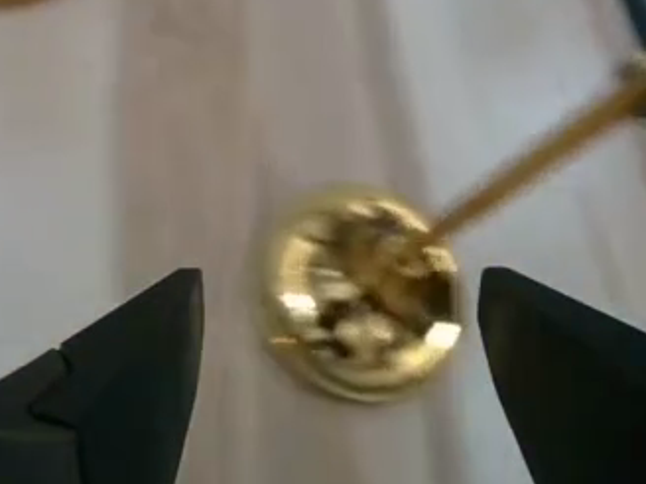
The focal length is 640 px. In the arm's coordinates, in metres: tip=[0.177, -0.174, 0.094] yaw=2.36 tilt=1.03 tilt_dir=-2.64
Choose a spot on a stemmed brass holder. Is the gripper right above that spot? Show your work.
Stemmed brass holder: at (365, 300)
Spot straight below the gripper: (205, 415)
Gap right in the image: about 0.040 m
Gap up in the image: about 0.034 m
Image right, in the arm's axes = (cos(yaw), sin(yaw)) = (cos(2.36), sin(2.36)) = (-0.710, 0.704)
Image up, in the arm's axes = (-sin(yaw), cos(yaw)) = (-0.704, -0.710)
Move = gap right * image right + gap up * image up = 0.040 * (-0.710, 0.704) + 0.034 * (-0.704, -0.710) = (-0.052, 0.004) m
Goal = tip + move = (0.177, -0.174) + (-0.052, 0.004) = (0.125, -0.170) m
Length of the move = sqrt((-0.052)^2 + 0.004^2) = 0.052 m
Lined up (within 0.02 m)? 0.052 >= 0.02, so no
